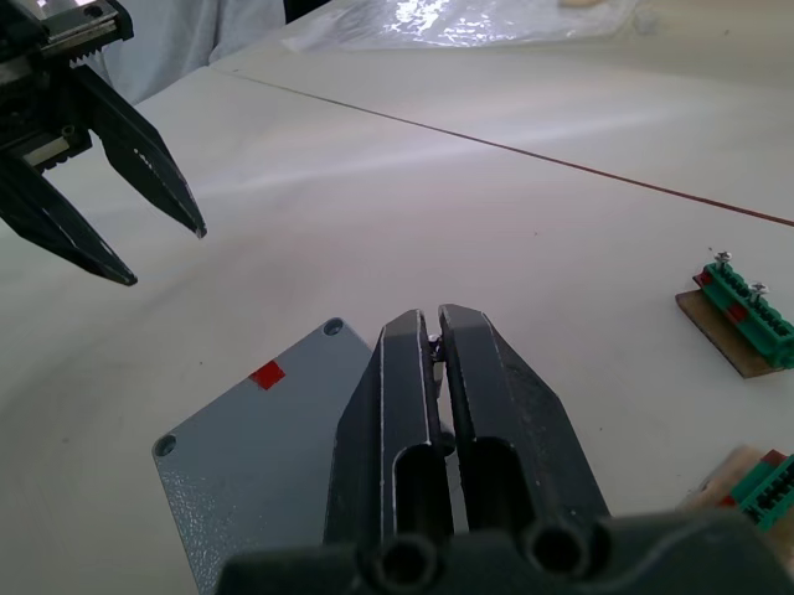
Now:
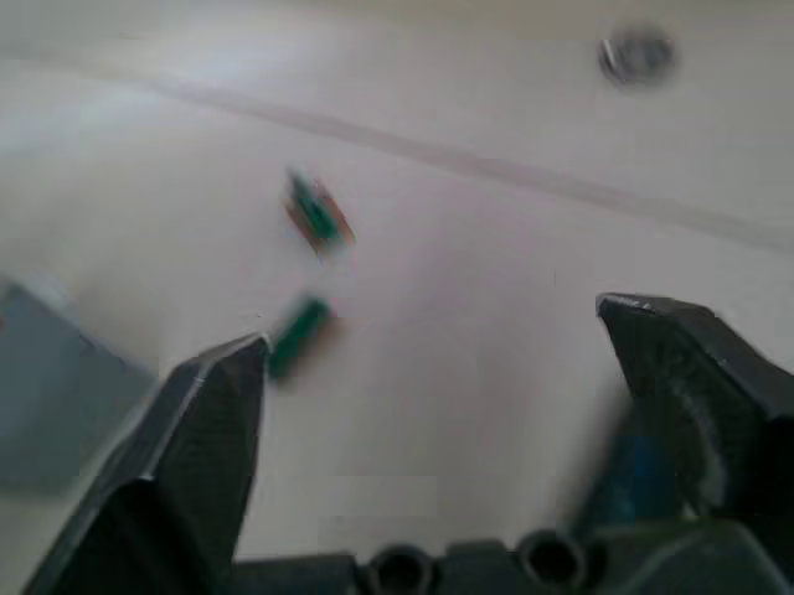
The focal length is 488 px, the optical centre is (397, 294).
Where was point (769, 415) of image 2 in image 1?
on the gripper
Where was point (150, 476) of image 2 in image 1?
on the gripper
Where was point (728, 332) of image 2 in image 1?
on the gripper
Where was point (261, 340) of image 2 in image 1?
on the gripper
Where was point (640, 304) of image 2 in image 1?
on the gripper
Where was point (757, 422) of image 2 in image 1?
on the gripper
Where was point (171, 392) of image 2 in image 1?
on the gripper
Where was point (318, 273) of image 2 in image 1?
[757, 411]
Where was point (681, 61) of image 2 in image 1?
out of view
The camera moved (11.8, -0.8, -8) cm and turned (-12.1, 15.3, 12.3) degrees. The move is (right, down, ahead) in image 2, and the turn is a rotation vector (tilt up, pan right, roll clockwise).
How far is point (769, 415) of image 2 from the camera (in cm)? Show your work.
In image 1: it moves with the camera, so can't triangulate
Depth ≈ 5.8 cm
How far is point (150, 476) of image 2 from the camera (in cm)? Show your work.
In image 1: it moves with the camera, so can't triangulate
Depth ≈ 5.9 cm
